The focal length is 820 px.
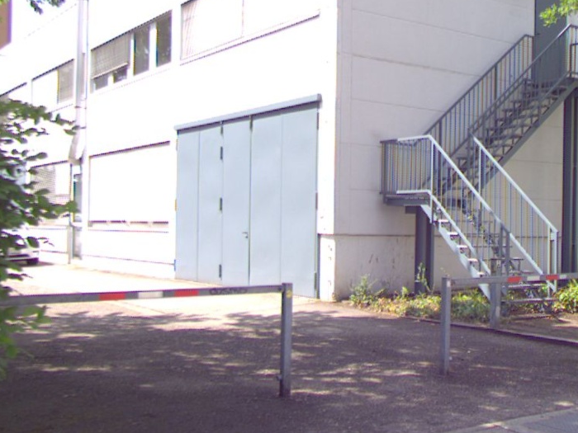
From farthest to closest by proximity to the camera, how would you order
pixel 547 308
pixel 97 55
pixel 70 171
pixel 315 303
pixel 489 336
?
pixel 70 171 → pixel 97 55 → pixel 315 303 → pixel 547 308 → pixel 489 336

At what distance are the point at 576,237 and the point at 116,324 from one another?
9.64m

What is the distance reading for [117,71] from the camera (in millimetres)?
25123

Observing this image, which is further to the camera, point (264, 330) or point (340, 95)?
point (340, 95)

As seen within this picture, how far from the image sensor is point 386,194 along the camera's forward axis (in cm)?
1414

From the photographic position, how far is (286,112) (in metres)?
15.1

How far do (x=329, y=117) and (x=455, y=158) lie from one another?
2.85 meters

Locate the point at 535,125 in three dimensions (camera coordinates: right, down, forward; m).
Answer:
(4.57, -1.62, 14.85)

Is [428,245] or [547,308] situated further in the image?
[428,245]

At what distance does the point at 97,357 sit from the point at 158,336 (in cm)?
163

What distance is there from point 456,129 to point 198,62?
6.17 metres

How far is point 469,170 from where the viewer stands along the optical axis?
13.8 m

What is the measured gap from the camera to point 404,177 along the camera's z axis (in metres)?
14.6

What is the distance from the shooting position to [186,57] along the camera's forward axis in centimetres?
1912

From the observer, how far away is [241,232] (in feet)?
54.2

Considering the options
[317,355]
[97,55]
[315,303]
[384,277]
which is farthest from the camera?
[97,55]

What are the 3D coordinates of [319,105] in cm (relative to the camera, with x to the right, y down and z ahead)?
(56, -185, 1419)

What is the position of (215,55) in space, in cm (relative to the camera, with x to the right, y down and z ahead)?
(-153, -330, 1766)

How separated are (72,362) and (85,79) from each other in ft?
59.6

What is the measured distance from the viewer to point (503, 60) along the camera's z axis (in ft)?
52.6

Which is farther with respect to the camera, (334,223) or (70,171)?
(70,171)

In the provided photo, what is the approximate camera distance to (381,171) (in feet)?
47.2

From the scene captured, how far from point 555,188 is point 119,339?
10.8 m
